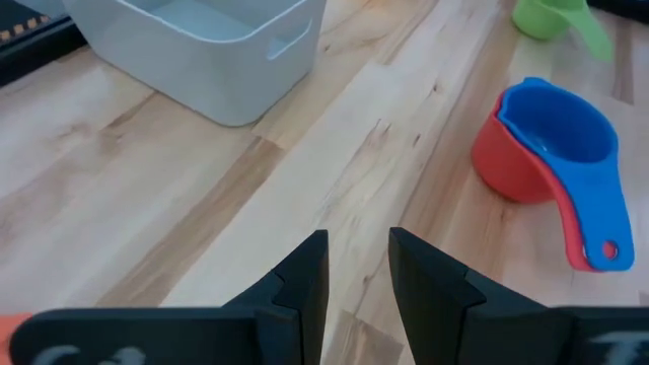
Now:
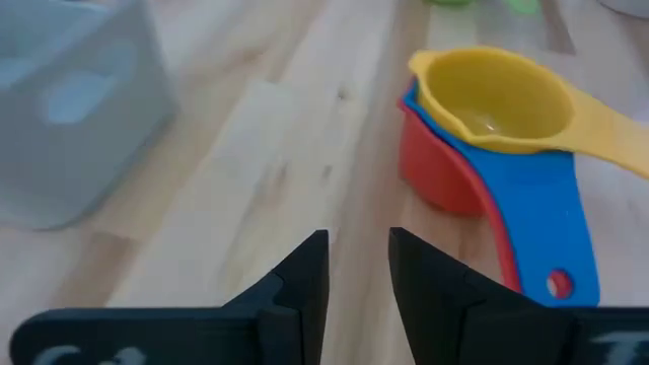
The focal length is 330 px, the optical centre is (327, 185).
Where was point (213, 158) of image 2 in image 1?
[337, 109]
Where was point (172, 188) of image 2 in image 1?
[308, 121]
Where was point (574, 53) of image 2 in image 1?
[632, 103]
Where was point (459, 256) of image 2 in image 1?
[500, 217]
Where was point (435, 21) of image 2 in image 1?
[520, 50]
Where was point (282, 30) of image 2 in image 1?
[395, 27]
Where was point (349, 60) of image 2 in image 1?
[444, 63]
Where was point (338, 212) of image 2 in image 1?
[420, 167]
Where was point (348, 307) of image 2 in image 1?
[418, 225]
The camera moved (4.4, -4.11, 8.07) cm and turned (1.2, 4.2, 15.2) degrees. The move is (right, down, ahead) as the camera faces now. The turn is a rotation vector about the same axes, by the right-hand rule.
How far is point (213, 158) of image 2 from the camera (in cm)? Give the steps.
In image 1: (337, 109)
Lens distortion: small
With the camera's turn undone = (337, 109) rotated by (-1.2, -4.2, -15.2) degrees = (294, 119)
Disparity in x = 294 - 213 = 81 px
Pixels from centre = 294 - 327 = -33 px
Depth = (focal length * move right - pixels from centre * move ahead) / disparity = (330 * 4.4 - (-33) * 8.07) / 81 = (1452 - (-266.31)) / 81 = 1718.31 / 81 = 21.2 cm
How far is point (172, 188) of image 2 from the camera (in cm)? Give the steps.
In image 1: (308, 121)
Lens distortion: small
With the camera's turn undone = (308, 121) rotated by (-1.2, -4.2, -15.2) degrees = (269, 138)
Disparity in x = 269 - 172 = 97 px
Pixels from centre = 269 - 327 = -58 px
Depth = (focal length * move right - pixels from centre * move ahead) / disparity = (330 * 4.4 - (-58) * 8.07) / 97 = (1452 - (-468.06)) / 97 = 1920.06 / 97 = 19.8 cm
